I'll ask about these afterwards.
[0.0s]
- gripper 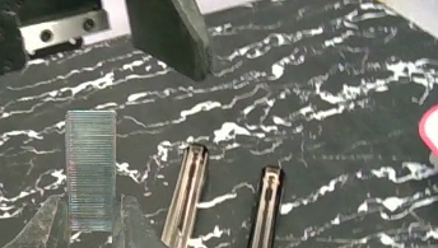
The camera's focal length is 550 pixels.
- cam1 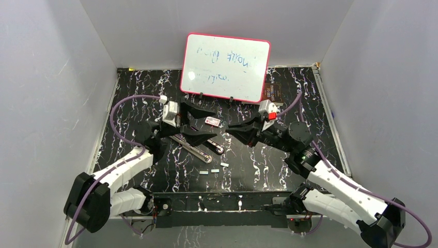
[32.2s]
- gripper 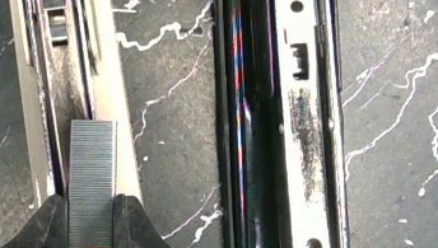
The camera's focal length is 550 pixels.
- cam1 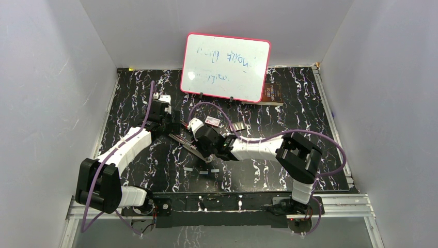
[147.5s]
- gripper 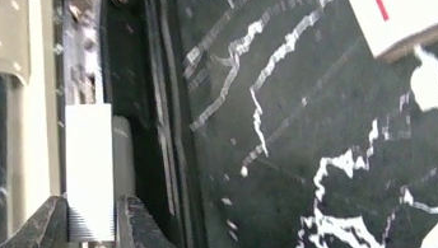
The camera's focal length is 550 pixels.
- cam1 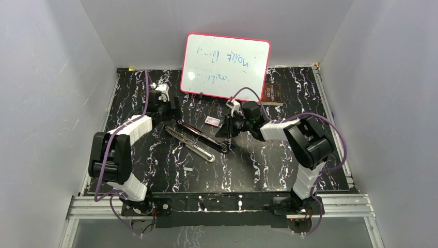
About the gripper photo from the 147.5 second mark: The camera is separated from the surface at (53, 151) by 223mm.
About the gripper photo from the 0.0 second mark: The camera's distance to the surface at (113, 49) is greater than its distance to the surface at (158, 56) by 567mm.
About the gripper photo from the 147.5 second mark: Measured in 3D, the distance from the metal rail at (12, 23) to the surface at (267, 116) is 118mm.
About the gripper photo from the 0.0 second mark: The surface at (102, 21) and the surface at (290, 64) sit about 536mm from each other.
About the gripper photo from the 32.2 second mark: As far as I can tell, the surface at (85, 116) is 158mm from the camera.
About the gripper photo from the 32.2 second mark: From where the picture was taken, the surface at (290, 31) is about 164mm away.
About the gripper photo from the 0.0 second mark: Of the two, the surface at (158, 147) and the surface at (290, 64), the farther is the surface at (290, 64).
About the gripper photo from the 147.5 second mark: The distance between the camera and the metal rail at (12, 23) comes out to 222mm.
